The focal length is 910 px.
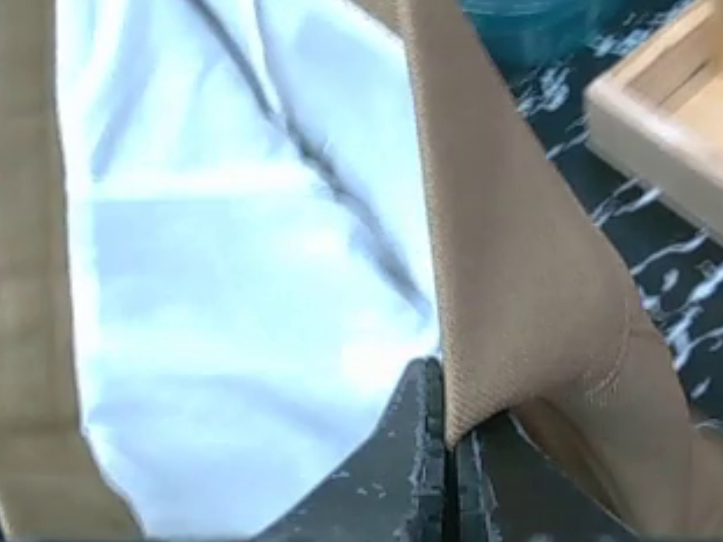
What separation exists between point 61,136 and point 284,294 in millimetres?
71

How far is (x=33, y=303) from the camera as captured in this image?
23.6cm

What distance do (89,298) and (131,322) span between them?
1.3 cm

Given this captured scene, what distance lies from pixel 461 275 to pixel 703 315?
424mm

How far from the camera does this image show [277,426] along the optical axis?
8.43 inches

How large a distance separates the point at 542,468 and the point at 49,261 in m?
0.17

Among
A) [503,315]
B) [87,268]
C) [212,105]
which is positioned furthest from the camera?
[87,268]

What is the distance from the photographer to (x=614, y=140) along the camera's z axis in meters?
0.54

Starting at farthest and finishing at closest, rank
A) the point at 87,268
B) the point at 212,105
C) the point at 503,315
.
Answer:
the point at 87,268
the point at 212,105
the point at 503,315

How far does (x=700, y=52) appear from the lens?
22.10 inches

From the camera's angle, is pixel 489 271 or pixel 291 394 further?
pixel 291 394

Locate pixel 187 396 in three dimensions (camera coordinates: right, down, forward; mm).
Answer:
(-41, 30, 225)

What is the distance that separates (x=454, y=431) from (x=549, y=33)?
0.54 metres

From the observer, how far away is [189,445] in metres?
0.23

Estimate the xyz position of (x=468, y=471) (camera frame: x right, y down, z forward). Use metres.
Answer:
(0.012, 0.021, 0.097)

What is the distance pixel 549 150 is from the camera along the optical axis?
1.906 ft

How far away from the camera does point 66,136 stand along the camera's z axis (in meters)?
0.23

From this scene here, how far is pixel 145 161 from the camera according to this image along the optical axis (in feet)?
0.72

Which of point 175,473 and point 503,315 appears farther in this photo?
point 175,473

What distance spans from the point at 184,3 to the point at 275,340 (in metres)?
0.08

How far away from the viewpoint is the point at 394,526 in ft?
0.27

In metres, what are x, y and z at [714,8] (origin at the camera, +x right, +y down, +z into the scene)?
(0.217, -0.162, 0.537)

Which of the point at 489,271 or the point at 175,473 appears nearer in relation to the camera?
the point at 489,271
